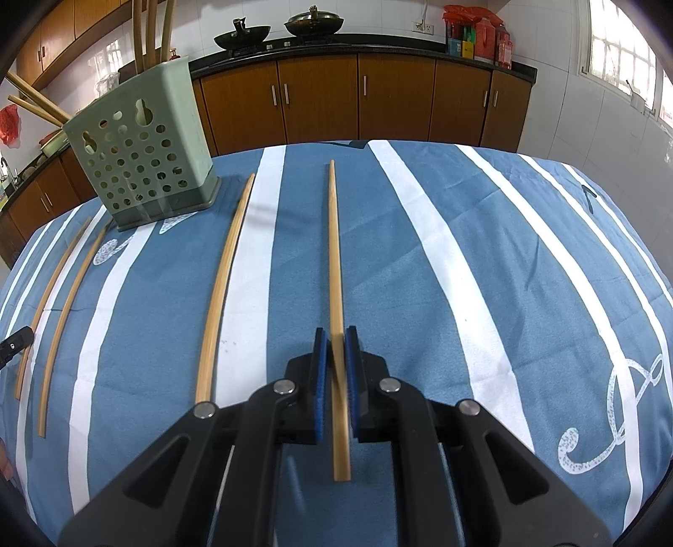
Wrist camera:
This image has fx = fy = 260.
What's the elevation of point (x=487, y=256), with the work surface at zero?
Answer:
0.0 centimetres.
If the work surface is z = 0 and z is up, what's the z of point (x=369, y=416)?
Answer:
4.0 centimetres.
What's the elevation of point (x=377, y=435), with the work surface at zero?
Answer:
3.8 centimetres.
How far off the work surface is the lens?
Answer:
12.2 centimetres.
